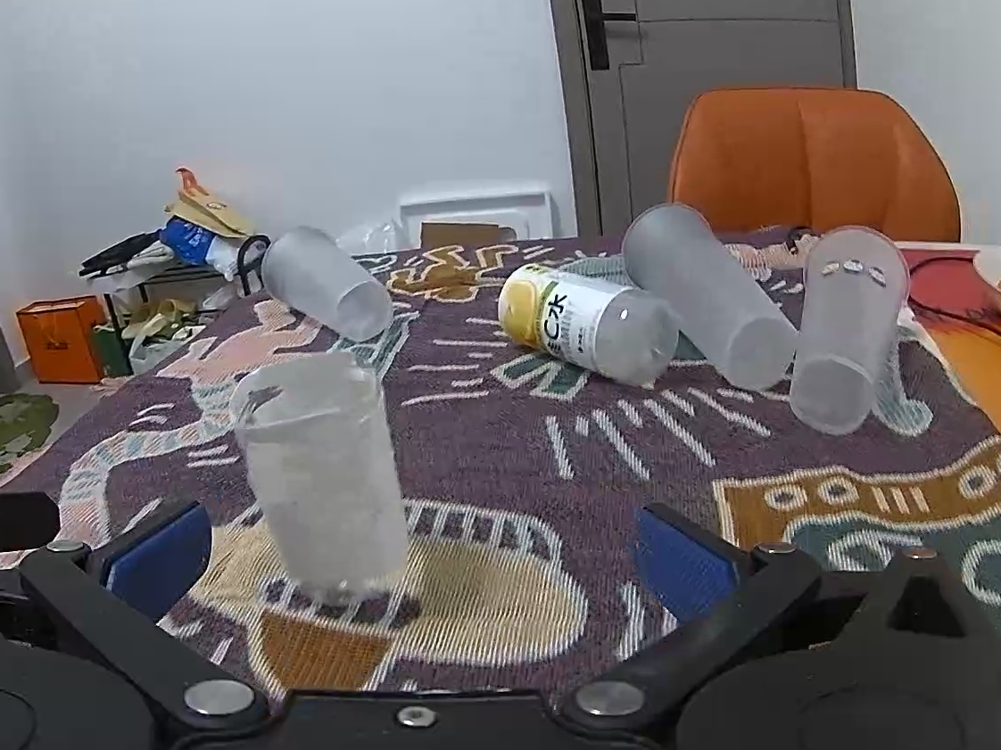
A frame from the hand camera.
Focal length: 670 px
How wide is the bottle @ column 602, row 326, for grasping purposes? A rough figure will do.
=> 6 centimetres
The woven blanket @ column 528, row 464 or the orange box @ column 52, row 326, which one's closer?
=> the woven blanket
